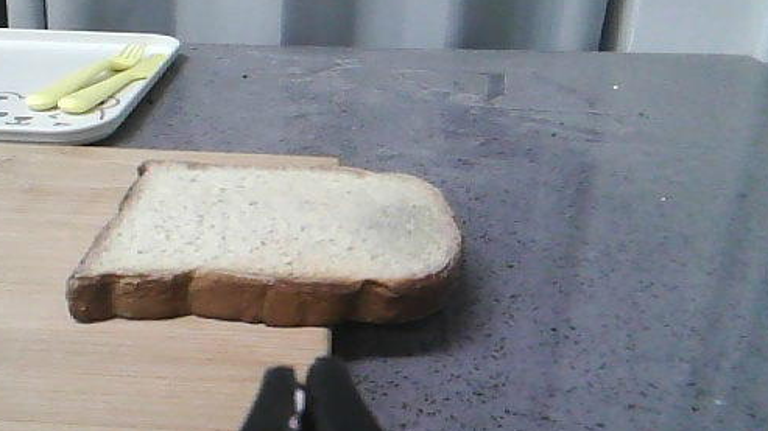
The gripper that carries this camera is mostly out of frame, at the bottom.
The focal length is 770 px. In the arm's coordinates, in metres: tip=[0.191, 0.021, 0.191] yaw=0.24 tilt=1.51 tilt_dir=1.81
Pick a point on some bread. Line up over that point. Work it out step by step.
Bread: pixel (273, 238)
Spot straight below the gripper: below the image
Gap right in the image ≈ -0.015 m
Gap up in the image ≈ 0.167 m
Image right, in the arm's axes = (cos(yaw), sin(yaw)) = (cos(0.24), sin(0.24)) = (0.971, 0.238)
Image up, in the arm's axes = (-sin(yaw), cos(yaw)) = (-0.238, 0.971)
Move = gap right × image right + gap up × image up = -0.015 × (0.971, 0.238) + 0.167 × (-0.238, 0.971) = (-0.054, 0.159) m
New position = tip + move = (0.191, 0.021) + (-0.054, 0.159) = (0.137, 0.180) m
Length of the move = √((-0.054)² + 0.159²) = 0.168 m
Lined up before moving (within 0.02 m)? 0.168 ≥ 0.02, so no
